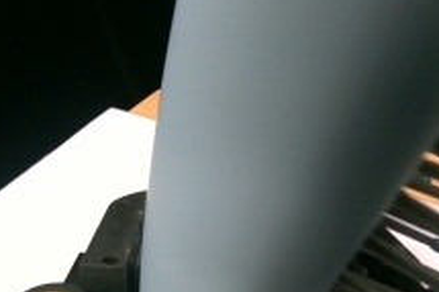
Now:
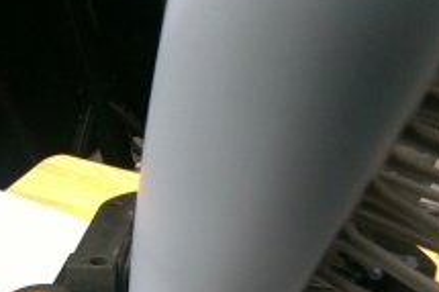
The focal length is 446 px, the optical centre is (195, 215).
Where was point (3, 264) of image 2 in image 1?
[126, 160]
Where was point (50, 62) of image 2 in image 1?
[159, 18]
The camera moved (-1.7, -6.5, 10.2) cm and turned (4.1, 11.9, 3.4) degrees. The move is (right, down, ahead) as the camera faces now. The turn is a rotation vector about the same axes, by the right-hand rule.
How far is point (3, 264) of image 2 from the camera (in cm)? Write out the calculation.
Match in image 1: (126, 160)
Lens distortion: small
Without the rotation = (126, 160) rotated by (-4.1, -11.9, -3.4) degrees = (25, 197)
Disparity in y = 197 − 264 = -67 px
Pixels from centre = 197 − 215 = -18 px
Depth = (focal length × move down − pixels from centre × move ahead) ÷ disparity = (446 × (-6.5) − (-18) × 10.2) ÷ (-67) = (-2899 − (-183.6)) ÷ (-67) = -2715.4 ÷ (-67) = 40.5 cm
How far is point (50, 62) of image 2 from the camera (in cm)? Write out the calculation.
Match in image 1: (159, 18)
Lens distortion: small
Without the rotation = (159, 18) rotated by (-4.1, -11.9, -3.4) degrees = (54, 53)
Disparity in y = 53 − 62 = -9 px, too small to triangulate
Depth ≈ 134.0 cm
